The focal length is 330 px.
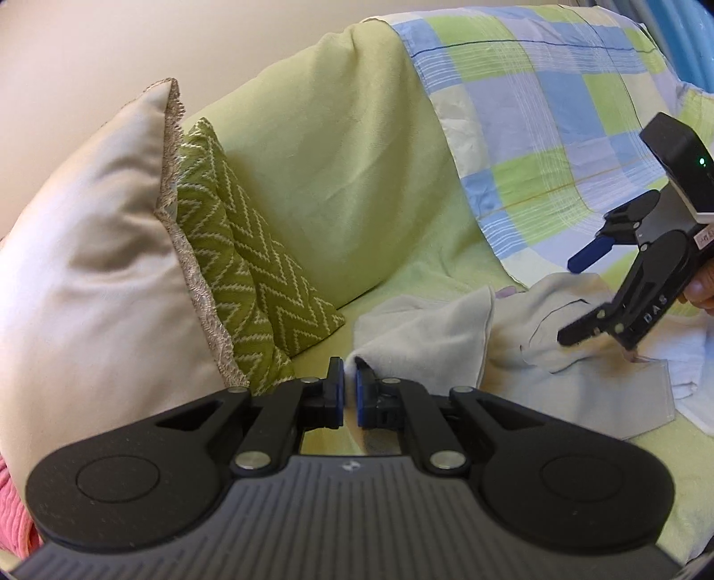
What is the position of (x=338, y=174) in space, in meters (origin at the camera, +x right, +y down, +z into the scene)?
(-0.022, -0.180, 0.528)

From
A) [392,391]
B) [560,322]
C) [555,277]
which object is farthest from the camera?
[555,277]

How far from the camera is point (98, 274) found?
185 mm

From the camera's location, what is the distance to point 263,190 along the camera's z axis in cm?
51.5

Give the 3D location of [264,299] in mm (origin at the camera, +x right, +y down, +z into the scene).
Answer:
(-126, 22, 477)

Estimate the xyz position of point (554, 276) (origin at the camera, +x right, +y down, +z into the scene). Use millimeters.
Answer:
(231, -8, 331)

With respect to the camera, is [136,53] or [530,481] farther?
[136,53]

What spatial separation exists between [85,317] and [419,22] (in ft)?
2.06

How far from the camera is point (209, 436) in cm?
6.5

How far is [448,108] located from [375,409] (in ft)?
1.70

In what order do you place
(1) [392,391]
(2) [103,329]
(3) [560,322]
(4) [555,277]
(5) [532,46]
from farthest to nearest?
(5) [532,46] > (4) [555,277] > (3) [560,322] > (2) [103,329] > (1) [392,391]

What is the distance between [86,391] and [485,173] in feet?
1.89

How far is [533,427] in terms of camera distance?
0.214ft

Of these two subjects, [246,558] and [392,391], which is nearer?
[246,558]

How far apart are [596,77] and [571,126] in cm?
21.0

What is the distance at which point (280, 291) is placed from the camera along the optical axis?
19.19 inches

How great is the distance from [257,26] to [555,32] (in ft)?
2.51

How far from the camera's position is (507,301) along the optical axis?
0.35 meters

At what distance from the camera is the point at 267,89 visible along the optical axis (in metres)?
0.48

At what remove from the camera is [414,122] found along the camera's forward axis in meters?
0.51

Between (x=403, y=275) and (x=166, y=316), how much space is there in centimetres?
48.0

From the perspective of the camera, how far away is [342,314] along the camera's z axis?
0.57 meters

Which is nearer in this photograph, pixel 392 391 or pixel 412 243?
pixel 392 391
